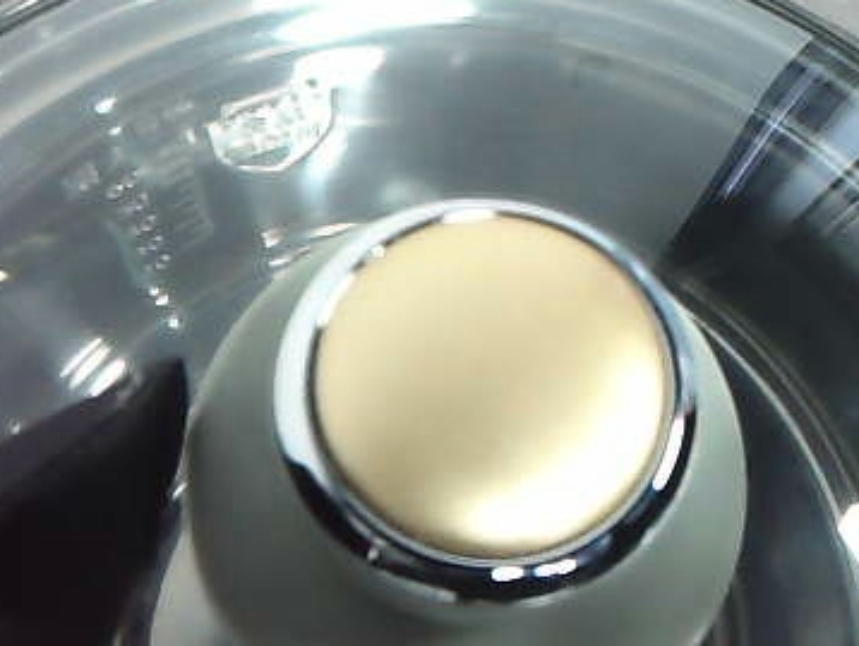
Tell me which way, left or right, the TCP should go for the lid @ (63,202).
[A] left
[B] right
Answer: A
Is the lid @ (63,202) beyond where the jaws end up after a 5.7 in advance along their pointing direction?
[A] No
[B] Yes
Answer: A
